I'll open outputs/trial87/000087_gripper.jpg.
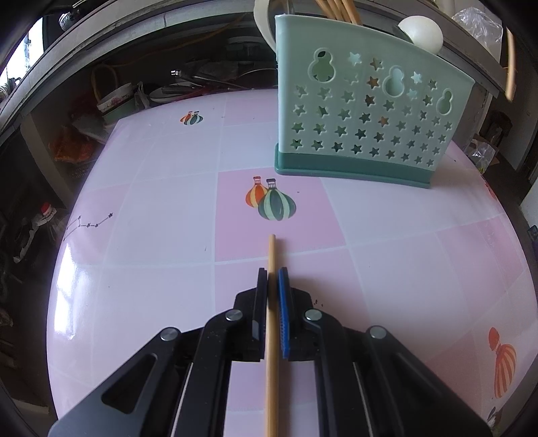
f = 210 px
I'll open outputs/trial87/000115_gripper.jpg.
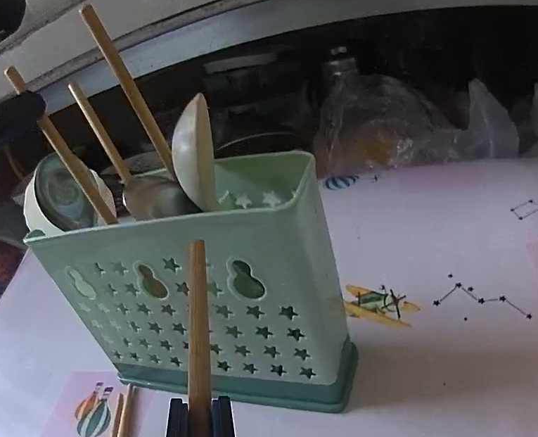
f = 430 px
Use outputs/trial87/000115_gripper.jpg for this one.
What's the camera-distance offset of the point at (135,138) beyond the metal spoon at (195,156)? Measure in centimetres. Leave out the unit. 83.9
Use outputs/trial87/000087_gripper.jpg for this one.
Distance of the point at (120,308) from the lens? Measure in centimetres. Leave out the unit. 11.2
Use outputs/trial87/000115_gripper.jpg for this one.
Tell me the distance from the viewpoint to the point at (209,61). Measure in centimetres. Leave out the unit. 84.4
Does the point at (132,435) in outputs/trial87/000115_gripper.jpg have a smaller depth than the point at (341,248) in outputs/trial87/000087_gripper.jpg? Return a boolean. False
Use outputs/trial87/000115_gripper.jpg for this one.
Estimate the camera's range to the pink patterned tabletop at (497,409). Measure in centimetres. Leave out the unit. 21.2
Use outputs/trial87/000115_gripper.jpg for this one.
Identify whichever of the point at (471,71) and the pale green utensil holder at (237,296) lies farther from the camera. point at (471,71)
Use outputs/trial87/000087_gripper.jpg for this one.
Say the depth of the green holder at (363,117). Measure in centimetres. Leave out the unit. 14.0
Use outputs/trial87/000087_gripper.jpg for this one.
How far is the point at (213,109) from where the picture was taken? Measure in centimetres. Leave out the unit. 29.7
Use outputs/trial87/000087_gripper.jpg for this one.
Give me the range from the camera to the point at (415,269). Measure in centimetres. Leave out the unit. 13.1
